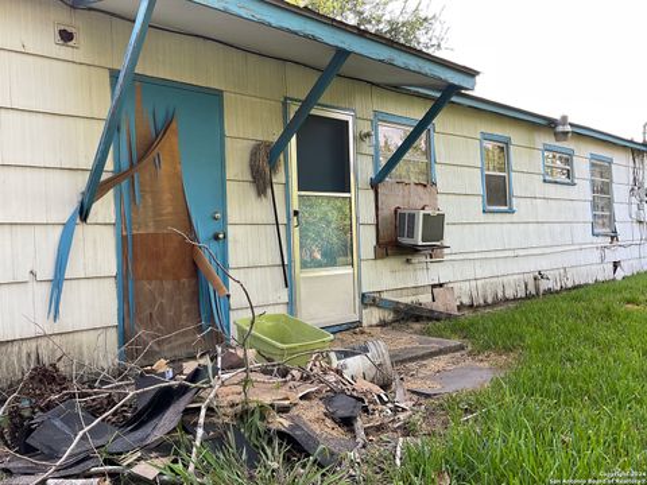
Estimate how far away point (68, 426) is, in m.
2.314
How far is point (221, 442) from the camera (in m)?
2.217
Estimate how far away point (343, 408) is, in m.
2.713
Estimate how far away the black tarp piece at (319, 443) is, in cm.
233.6
